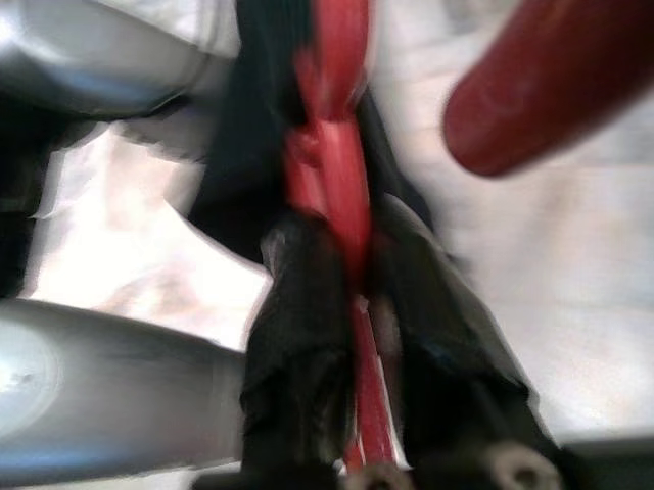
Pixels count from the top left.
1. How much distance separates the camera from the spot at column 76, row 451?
0.23m
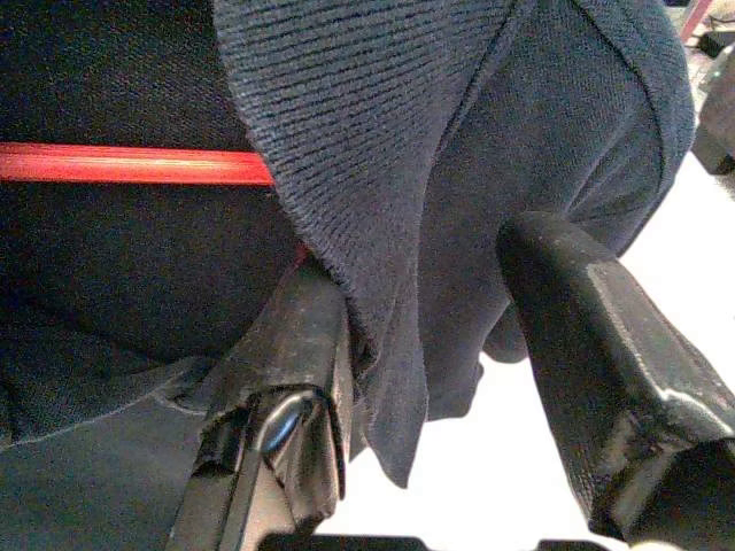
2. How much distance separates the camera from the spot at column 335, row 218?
0.07m
